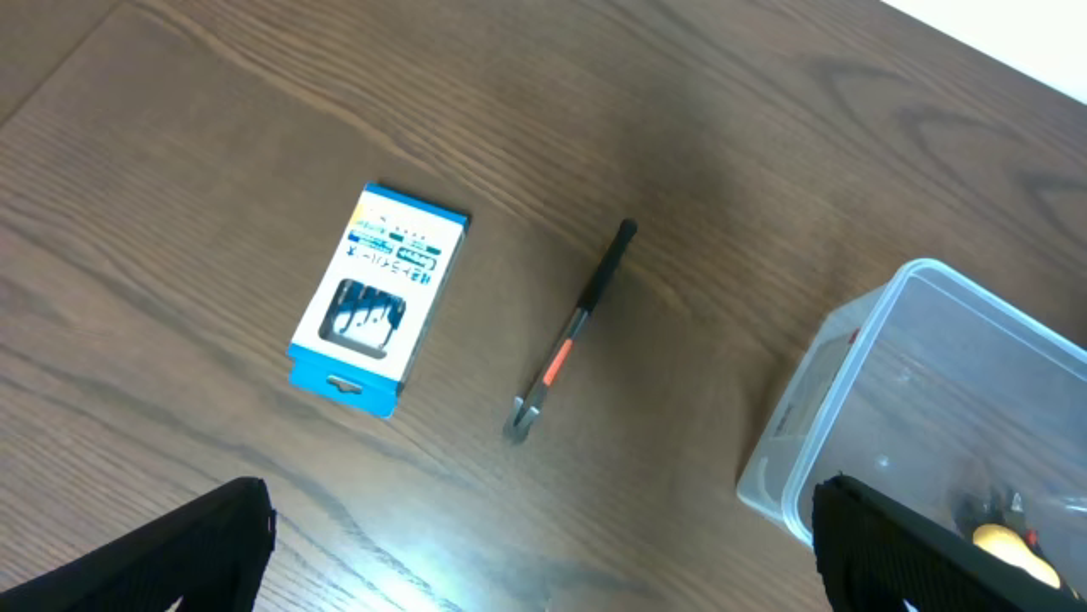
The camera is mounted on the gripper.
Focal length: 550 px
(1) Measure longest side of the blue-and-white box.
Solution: 14.9 centimetres
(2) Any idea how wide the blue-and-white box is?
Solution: 7.8 centimetres
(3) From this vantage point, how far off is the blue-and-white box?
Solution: 37.2 centimetres
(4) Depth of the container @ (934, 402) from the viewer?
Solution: 41.0 centimetres
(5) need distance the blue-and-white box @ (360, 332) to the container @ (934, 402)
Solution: 42.2 centimetres
